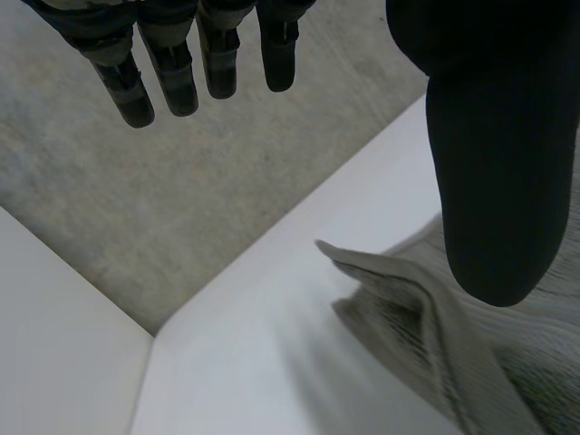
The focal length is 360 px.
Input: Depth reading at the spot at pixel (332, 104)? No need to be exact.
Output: 625mm
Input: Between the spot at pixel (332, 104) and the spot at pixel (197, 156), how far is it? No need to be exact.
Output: 251mm
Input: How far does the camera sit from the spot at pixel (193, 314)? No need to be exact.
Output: 566mm
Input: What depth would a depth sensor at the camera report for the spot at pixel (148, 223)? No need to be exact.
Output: 595mm
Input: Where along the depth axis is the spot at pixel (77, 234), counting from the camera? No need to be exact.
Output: 573mm
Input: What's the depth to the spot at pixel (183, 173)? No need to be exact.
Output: 591mm
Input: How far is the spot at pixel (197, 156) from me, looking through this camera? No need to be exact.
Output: 590mm
